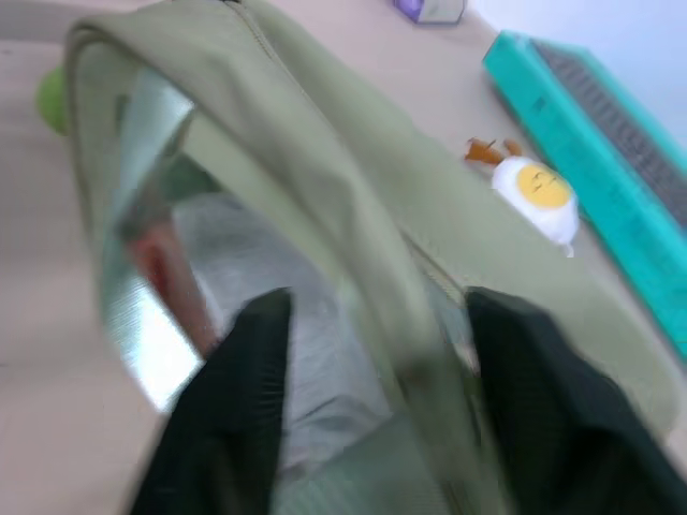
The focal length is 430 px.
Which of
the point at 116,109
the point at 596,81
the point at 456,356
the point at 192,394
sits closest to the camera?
the point at 192,394

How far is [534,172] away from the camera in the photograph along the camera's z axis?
0.374 meters

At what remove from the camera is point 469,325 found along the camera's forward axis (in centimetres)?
9.7

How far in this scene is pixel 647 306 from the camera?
380 millimetres

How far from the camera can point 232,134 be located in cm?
11.8

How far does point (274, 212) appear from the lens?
109mm

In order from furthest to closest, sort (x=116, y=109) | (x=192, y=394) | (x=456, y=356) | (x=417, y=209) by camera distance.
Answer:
(x=116, y=109), (x=417, y=209), (x=456, y=356), (x=192, y=394)

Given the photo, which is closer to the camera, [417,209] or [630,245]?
[417,209]

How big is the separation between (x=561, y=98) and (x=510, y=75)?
0.253 ft

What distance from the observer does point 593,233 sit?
42.5 cm

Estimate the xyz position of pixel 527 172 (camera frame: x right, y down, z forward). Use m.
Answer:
(0.169, -0.076, 0.375)

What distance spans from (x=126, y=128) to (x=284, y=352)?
0.342ft

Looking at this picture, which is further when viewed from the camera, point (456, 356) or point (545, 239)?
point (545, 239)

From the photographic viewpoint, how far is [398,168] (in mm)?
116

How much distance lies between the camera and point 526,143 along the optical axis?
496mm

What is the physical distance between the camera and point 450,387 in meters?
0.086

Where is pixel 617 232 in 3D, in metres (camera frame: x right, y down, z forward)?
(0.267, -0.024, 0.399)

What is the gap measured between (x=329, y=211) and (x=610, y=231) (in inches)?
15.86

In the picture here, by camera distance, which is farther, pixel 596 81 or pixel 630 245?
pixel 596 81

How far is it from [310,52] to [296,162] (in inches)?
1.81

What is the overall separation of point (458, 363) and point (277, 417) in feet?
0.127

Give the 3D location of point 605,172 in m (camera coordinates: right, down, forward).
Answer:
(0.263, -0.083, 0.411)
